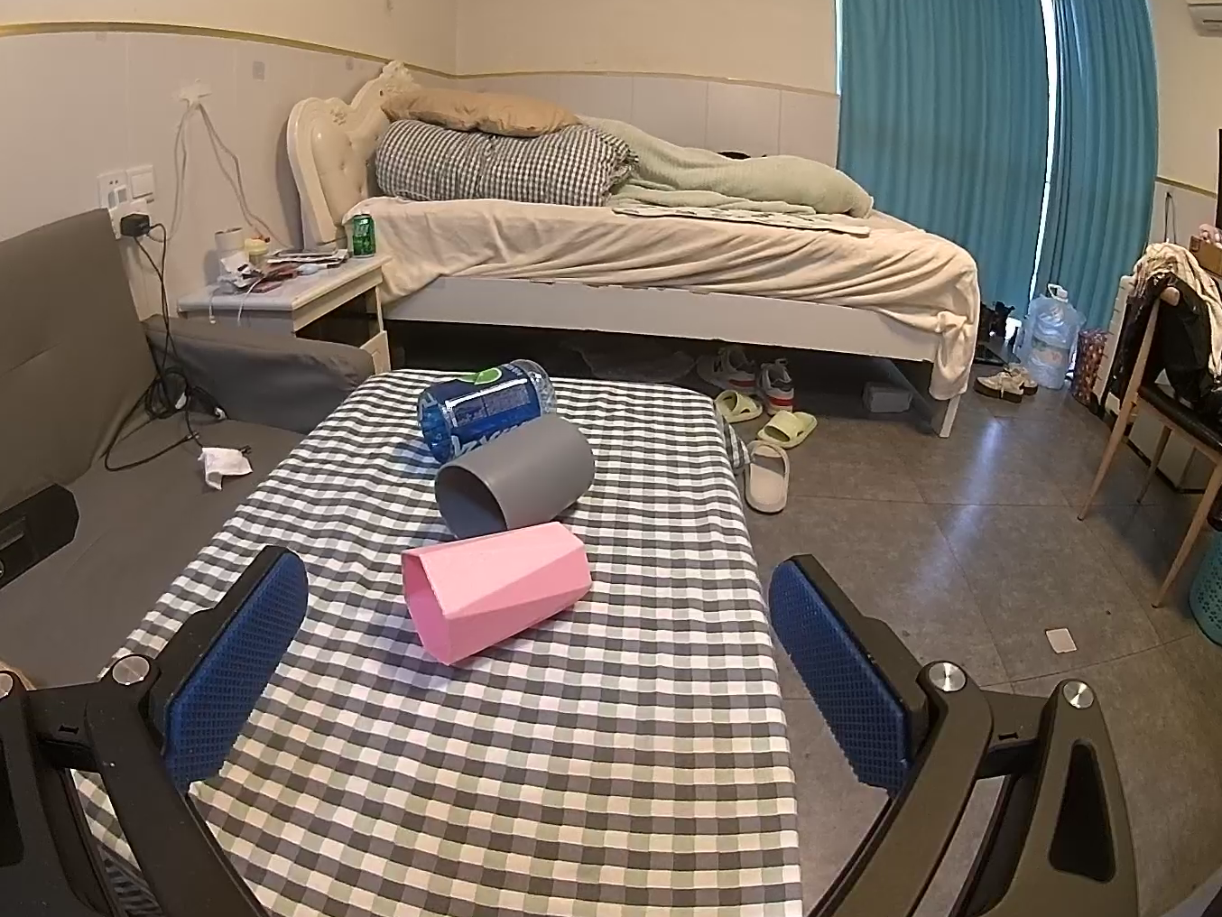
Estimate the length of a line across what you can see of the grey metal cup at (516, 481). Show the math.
Physical span ≈ 11.4 cm
Opposite edges: (444, 518), (589, 445)
Apparent span = sqrt((589 - 444)^2 + (518 - 445)^2) = 162 px
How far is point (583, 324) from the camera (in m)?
1.540
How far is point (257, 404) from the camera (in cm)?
93.1
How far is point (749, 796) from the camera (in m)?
0.196
